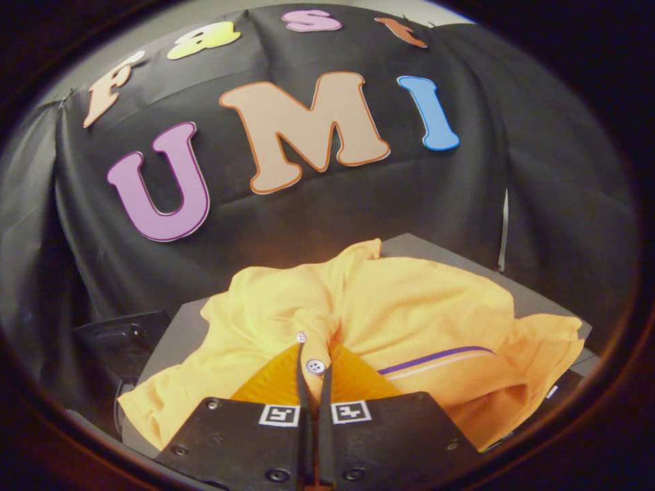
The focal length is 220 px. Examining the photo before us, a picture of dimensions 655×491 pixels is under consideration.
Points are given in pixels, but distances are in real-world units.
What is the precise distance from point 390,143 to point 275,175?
0.959 ft

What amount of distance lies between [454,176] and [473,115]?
28.5 cm

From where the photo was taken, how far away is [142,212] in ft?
1.379

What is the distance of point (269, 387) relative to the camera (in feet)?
0.262

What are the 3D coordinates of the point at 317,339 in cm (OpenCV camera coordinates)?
(-0.6, 6.6, 12.6)

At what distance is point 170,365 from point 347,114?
1.943 ft

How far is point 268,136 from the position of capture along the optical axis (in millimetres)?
401

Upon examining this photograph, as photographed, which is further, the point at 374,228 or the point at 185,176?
the point at 374,228

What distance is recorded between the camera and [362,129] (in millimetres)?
451

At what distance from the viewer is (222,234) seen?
19.22 inches

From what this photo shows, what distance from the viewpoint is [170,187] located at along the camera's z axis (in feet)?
1.362

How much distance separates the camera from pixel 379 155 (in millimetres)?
486

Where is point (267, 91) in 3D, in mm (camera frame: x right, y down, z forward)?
(-123, -384, 355)

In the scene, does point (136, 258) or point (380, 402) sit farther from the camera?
point (136, 258)

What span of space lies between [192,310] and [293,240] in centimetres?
31.6

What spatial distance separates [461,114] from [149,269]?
105.7 cm

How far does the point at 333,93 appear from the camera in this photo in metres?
0.401

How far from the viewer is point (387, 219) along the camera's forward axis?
0.560m

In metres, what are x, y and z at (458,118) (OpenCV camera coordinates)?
(0.398, -0.443, 0.480)

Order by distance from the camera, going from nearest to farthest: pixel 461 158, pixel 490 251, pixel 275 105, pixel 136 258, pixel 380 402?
pixel 380 402 < pixel 275 105 < pixel 136 258 < pixel 461 158 < pixel 490 251

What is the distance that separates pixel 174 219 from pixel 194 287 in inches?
8.50

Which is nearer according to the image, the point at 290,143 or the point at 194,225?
the point at 290,143

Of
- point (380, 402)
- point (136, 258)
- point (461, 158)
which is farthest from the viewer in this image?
point (461, 158)
